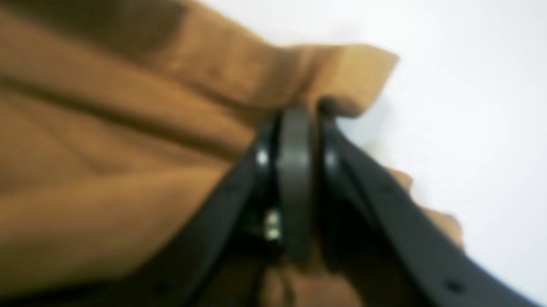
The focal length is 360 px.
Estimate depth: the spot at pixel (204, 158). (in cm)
13.1
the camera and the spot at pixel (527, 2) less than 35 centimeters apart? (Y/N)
Y
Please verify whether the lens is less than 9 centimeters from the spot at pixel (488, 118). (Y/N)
N
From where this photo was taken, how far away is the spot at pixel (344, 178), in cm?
8.9
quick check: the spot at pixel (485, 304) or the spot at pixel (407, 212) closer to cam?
spot at pixel (485, 304)
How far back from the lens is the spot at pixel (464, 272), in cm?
5.7
